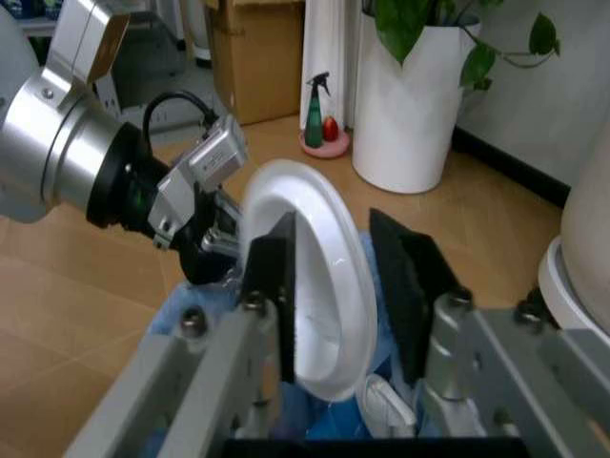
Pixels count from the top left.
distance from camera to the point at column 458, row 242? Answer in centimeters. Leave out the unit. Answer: 94.0
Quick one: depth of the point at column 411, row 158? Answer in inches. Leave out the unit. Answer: 41.5
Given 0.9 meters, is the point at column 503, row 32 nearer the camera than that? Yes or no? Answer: No.
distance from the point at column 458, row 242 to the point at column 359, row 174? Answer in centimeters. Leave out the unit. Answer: 40.3
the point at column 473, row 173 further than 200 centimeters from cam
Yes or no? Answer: No.
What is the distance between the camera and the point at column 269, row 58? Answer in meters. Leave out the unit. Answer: 1.423
